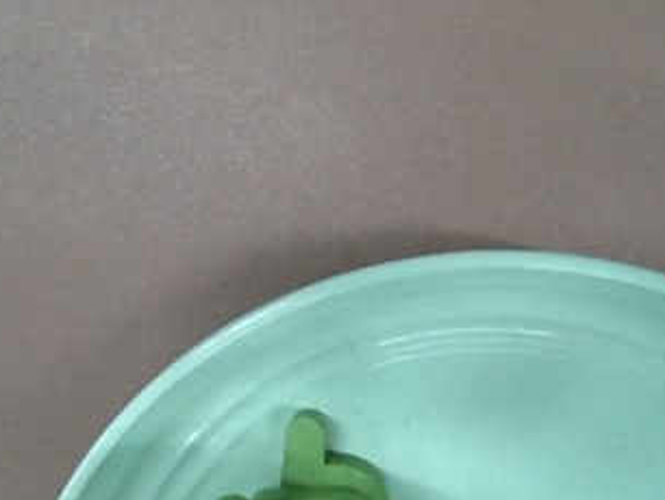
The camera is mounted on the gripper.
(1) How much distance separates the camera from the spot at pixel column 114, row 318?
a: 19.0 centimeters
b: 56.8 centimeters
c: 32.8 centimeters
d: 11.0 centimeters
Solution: a
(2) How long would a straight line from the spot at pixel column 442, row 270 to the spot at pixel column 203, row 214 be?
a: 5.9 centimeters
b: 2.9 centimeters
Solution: a
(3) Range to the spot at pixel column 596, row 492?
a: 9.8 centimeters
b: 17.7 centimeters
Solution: b
